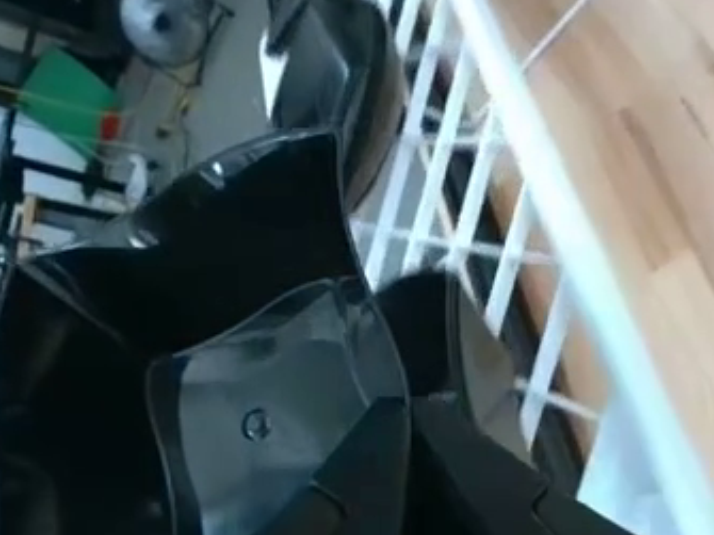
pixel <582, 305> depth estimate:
17 cm.
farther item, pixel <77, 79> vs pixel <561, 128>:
Pixel <77, 79>.
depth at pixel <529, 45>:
44 cm.
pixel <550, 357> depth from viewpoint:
18 cm.
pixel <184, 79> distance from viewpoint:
413 cm.
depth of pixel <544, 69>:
42 cm.
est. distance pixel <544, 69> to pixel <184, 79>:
399 cm.
